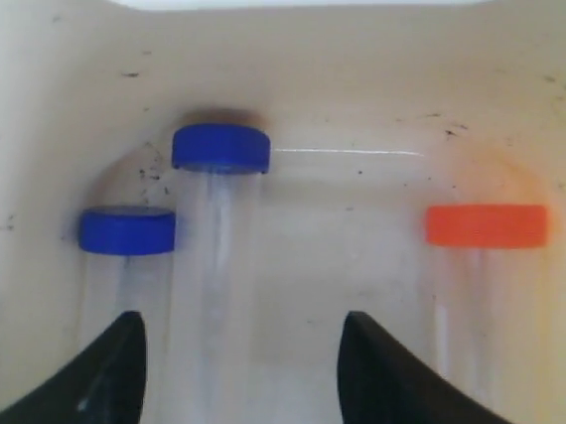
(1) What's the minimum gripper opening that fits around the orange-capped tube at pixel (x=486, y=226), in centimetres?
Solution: 1.5 cm
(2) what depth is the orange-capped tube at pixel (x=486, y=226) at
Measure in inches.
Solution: 6.3 in
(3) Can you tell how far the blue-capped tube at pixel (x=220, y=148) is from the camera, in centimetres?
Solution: 15.6 cm
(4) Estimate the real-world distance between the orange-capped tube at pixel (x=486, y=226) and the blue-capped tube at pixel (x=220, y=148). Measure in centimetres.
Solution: 9.0 cm
